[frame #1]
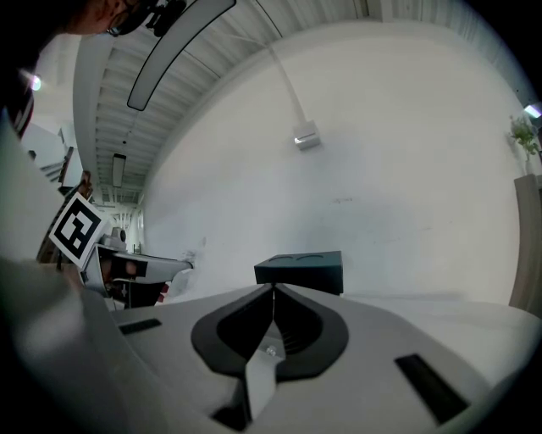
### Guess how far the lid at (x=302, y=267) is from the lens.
29.1 centimeters

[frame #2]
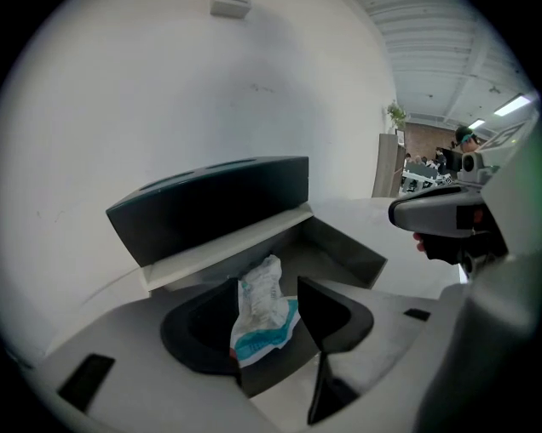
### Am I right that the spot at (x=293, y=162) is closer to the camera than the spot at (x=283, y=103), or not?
yep

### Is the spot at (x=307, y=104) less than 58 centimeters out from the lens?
yep

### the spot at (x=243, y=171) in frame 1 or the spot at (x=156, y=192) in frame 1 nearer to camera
the spot at (x=243, y=171) in frame 1

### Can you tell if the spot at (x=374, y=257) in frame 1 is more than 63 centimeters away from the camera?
nope

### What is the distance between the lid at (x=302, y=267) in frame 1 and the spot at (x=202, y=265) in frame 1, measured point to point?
72.2 centimeters

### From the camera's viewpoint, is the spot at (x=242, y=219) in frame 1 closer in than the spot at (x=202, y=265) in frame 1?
yep

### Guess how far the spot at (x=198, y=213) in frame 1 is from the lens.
77.5 centimeters

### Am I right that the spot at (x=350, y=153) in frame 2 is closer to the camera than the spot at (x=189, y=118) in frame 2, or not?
nope

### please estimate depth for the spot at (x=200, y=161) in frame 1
80.2 centimeters

